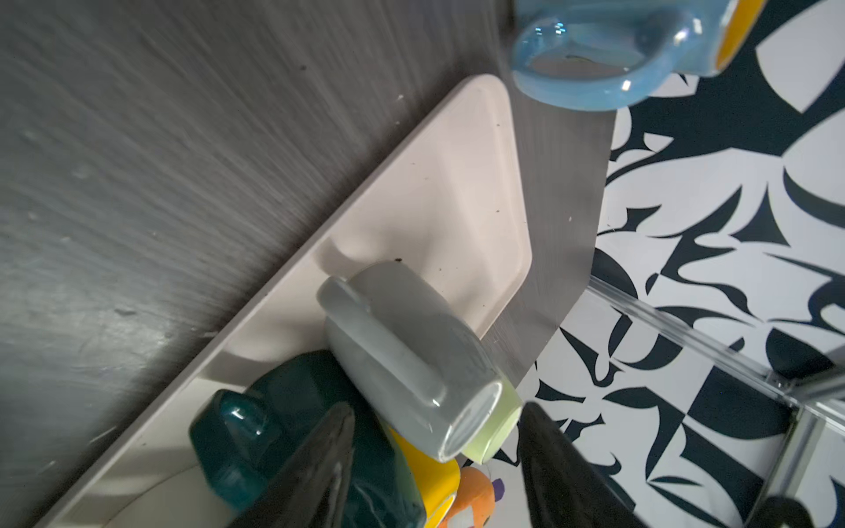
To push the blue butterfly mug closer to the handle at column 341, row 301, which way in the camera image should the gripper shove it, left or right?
left
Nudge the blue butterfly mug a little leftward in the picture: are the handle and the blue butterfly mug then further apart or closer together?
closer together
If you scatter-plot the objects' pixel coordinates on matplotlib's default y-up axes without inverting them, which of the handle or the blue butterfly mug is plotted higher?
the handle
